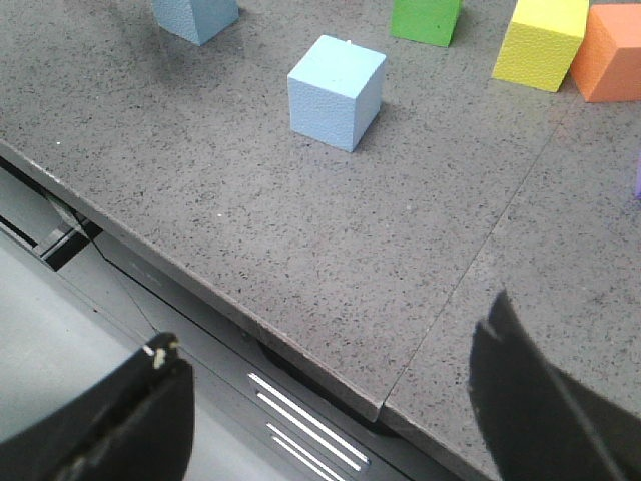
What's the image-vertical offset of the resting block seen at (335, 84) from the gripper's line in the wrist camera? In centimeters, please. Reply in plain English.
The gripper-frame vertical offset from the gripper line to the resting block seen at (335, 84) comes out to 4.1 cm up.
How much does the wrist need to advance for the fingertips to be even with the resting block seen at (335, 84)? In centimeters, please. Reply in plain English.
The gripper's remaining advance to be level with the resting block seen at (335, 84) is 29.5 cm.
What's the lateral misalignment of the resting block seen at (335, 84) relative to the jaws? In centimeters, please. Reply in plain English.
Seen from the wrist camera, the resting block seen at (335, 84) is offset from the fingertips by 0.8 cm to the right.
